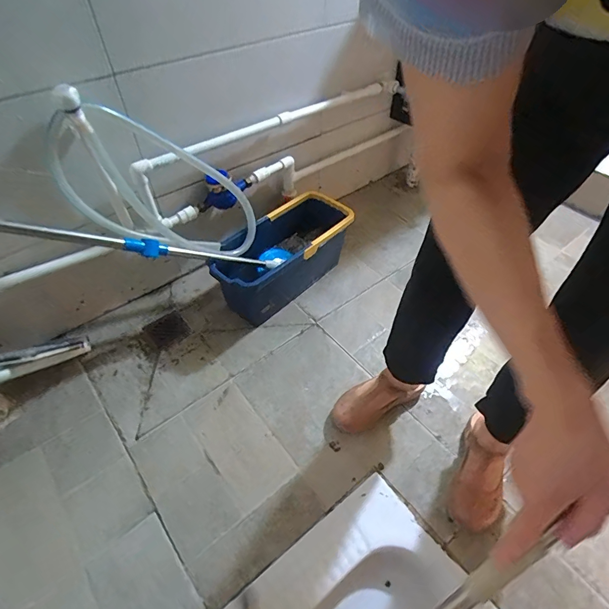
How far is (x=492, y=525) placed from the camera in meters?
0.754

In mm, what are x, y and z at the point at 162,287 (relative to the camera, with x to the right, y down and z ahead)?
(-449, -54, 1183)

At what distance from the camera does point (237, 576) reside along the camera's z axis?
70.8 centimetres

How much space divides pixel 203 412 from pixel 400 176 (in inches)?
48.98

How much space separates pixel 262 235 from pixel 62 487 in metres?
0.780

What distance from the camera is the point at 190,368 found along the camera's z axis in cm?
101.2

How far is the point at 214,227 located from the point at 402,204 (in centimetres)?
85.7

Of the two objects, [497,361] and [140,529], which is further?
[497,361]

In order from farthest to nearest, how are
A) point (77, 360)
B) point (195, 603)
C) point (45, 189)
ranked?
point (77, 360)
point (45, 189)
point (195, 603)

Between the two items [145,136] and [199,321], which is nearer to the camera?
[145,136]

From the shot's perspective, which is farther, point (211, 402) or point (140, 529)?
point (211, 402)

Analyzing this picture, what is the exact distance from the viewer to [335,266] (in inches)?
49.51

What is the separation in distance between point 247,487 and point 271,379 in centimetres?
26.8

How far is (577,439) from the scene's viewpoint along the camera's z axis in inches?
11.51

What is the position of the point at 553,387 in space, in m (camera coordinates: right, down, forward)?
(0.202, 0.067, 0.304)

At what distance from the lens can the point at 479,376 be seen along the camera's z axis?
994 millimetres

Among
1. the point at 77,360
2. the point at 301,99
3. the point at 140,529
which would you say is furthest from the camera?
the point at 301,99

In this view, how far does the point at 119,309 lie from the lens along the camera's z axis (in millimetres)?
1102

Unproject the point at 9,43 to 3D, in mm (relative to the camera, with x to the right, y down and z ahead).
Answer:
(-378, -335, 481)

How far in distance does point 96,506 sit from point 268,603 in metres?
0.402

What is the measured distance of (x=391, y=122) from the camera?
1405 millimetres

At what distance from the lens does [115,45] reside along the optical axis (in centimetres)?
81.7

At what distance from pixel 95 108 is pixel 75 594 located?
90.9 cm
